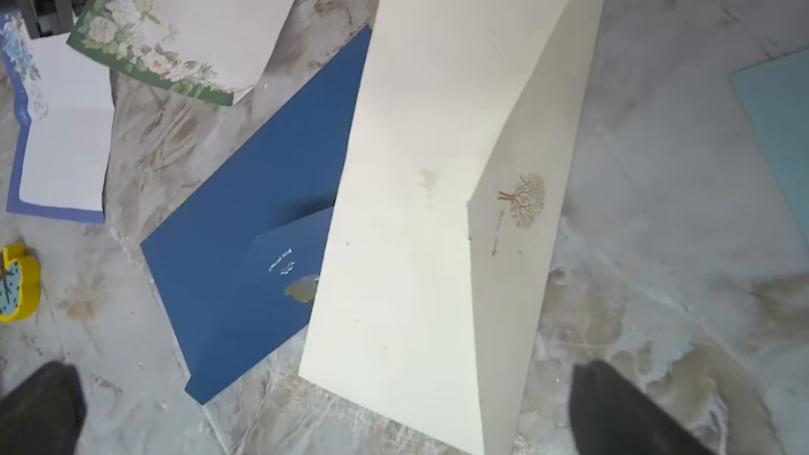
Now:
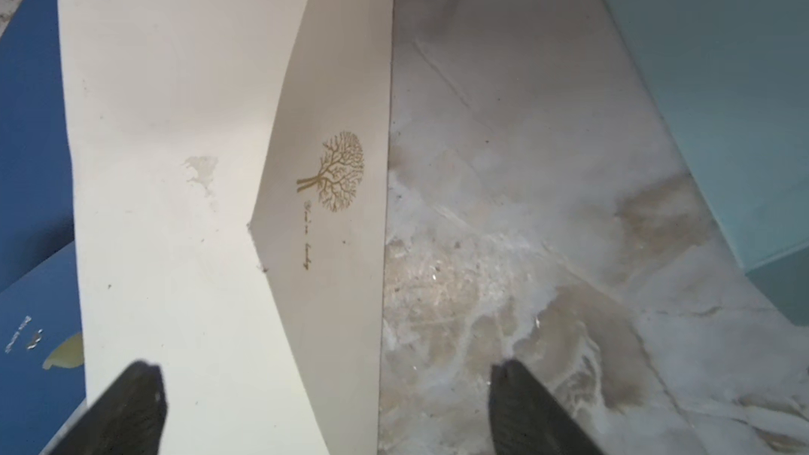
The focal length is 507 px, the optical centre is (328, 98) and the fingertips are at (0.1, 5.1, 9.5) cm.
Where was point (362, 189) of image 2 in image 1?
[540, 220]
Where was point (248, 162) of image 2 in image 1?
[461, 182]
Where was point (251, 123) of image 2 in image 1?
[469, 155]
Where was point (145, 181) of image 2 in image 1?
[389, 178]
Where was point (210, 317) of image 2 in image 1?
[410, 285]
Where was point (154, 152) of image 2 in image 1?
[399, 160]
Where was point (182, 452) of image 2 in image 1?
[363, 382]
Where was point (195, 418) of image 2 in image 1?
[380, 361]
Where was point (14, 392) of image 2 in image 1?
[258, 308]
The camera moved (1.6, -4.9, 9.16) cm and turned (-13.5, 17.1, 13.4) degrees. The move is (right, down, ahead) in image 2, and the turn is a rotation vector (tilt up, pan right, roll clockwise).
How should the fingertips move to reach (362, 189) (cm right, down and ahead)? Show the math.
Same point in image 1: (540, 220)
Lens distortion: small
With the camera's turn undone = (540, 220) rotated by (13.5, -17.1, -13.4) degrees = (383, 63)
Disparity in y = 63 - 189 = -126 px
Pixels from centre = 63 - 98 = -35 px
Depth = (focal length · move down - pixels from centre · move ahead) / disparity = (507 · (-4.9) - (-35) · 9.16) / (-126) = (-2484.3 - (-320.6)) / (-126) = -2163.7 / (-126) = 17.2 cm
Right of the camera ≈ 1.1 cm
Down from the camera ≈ 2.9 cm
Offset = (right, down, depth) - fingertips = (1.1, 2.9, 17.2) - (0.1, 5.1, 9.5) = (1.0, -2.2, 7.7) cm
Between the fingers? no
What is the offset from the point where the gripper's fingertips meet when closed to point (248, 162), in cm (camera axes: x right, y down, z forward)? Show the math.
Same point in image 1: (461, 182)
Lens distortion: small
With the camera's turn undone = (461, 182) rotated by (13.5, -17.1, -13.4) degrees = (308, 47)
Disparity in y = 47 - 162 = -115 px
Pixels from centre = 47 - 98 = -51 px
Depth = (focal length · move down - pixels from centre · move ahead) / disparity = (507 · (-4.9) - (-51) · 9.16) / (-115) = (-2484.3 - (-467.16)) / (-115) = -2017.14 / (-115) = 17.5 cm
Right of the camera = (x - centre x) · depth / focal length = (248 - 328) · 17.5 / 507 = -2.8 cm
Down from the camera = (y - centre y) · depth / focal length = (162 - 98) · 17.5 / 507 = 2.2 cm
Offset = (right, down, depth) - fingertips = (-2.8, 2.2, 17.5) - (0.1, 5.1, 9.5) = (-2.9, -2.9, 8.0) cm
Between the fingers? no
